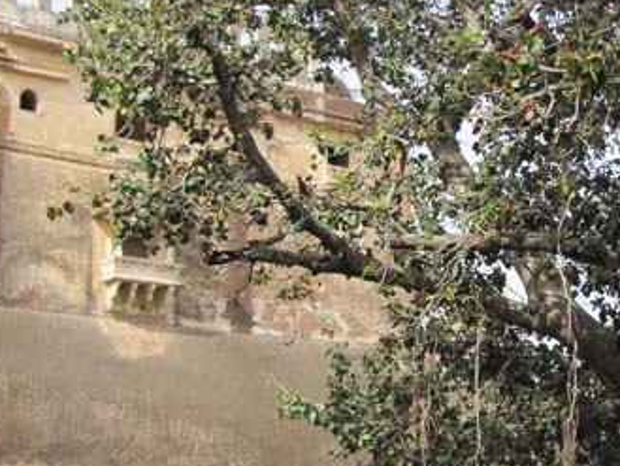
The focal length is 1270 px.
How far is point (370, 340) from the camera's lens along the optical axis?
23993mm

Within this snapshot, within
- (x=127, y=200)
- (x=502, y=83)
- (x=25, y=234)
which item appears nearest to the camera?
(x=502, y=83)

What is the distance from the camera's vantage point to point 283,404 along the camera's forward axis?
10848 millimetres

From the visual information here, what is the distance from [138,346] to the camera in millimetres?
20891

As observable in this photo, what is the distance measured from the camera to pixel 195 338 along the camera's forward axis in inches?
849

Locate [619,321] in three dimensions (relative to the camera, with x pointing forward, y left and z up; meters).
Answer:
(9.27, -2.31, -0.66)

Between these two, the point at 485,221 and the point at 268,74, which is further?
the point at 268,74

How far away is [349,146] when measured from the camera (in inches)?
383

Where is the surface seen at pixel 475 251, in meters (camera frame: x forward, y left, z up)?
(8.59, -1.13, -0.13)

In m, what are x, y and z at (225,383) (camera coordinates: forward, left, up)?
(21.22, 1.39, -2.50)

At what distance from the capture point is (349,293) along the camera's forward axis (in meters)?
23.8

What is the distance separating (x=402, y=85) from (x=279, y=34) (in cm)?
106

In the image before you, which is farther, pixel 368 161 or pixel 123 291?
pixel 123 291

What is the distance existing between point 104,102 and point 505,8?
3.33m

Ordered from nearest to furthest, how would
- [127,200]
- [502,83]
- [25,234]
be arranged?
[502,83] < [127,200] < [25,234]

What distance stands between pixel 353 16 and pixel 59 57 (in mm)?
12095

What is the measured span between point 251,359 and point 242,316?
92 centimetres

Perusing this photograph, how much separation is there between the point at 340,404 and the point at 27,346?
1057cm

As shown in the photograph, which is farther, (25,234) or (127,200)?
(25,234)

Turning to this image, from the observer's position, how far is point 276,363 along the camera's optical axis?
73.1 ft

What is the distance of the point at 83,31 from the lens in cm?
1043

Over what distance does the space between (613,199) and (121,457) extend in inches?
497

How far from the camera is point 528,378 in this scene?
9.63m
